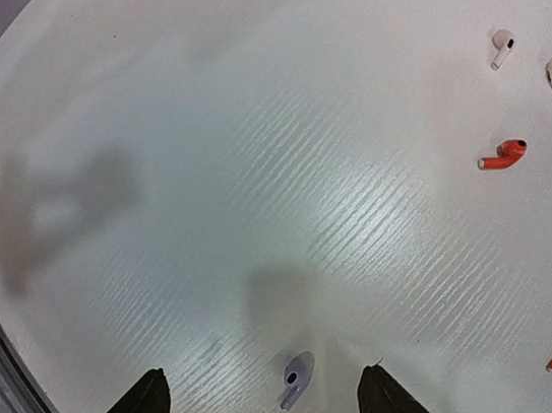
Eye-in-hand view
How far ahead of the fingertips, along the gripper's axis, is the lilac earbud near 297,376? 6.1 cm
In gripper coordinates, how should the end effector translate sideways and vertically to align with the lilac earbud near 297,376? right 2.0 cm, down 7.5 cm
